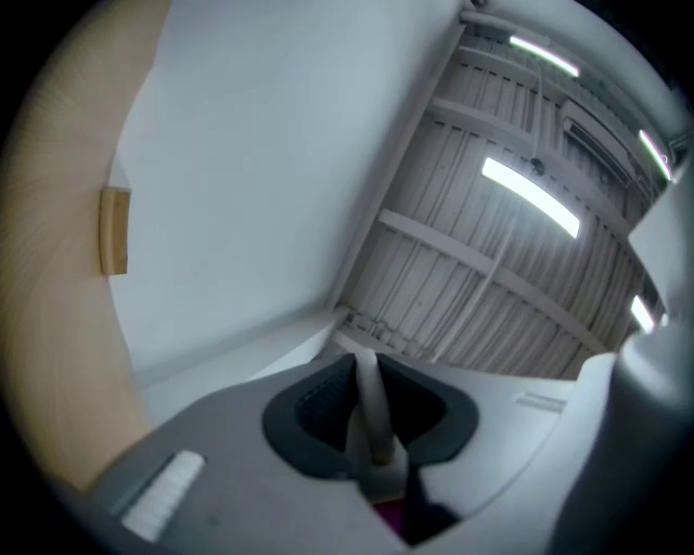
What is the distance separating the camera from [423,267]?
73.61 inches

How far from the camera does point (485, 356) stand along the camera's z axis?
165.8 centimetres

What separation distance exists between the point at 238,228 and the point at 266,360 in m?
0.888

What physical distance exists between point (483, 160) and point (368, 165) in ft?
4.953

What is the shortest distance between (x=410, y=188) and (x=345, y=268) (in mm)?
1269

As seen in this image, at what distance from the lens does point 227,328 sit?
0.819 metres

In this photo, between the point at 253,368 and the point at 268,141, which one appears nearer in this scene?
the point at 268,141

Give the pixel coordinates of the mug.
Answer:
(369,403)

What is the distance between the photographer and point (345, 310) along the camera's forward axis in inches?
85.39

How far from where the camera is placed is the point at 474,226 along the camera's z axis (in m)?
1.600

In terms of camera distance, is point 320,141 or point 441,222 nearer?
point 320,141

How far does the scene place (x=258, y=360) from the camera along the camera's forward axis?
0.955 meters

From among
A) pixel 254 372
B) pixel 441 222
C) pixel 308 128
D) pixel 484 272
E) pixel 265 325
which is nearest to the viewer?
pixel 308 128

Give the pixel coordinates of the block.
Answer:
[113,231]

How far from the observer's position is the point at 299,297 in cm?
140.1

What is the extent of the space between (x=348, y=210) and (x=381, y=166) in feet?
2.010

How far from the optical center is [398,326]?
2051mm

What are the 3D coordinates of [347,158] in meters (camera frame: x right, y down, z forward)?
(-0.059, -0.839, 1.028)

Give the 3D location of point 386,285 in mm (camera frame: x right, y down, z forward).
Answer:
(394, 131, 2055)
